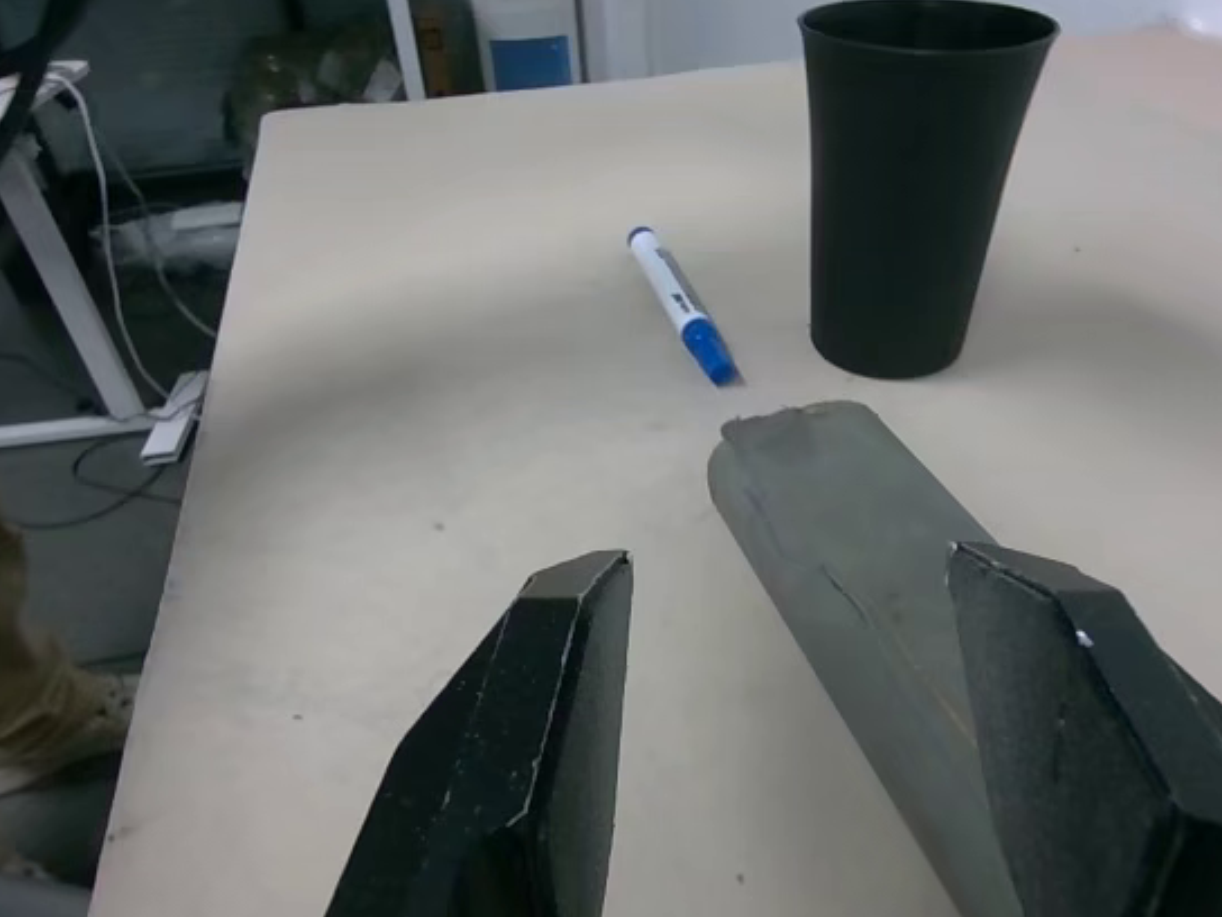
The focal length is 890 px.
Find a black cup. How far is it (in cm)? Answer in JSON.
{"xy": [915, 194], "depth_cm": 27.5}
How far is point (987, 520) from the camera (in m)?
0.260
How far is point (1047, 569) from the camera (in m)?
0.088
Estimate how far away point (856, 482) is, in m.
0.232
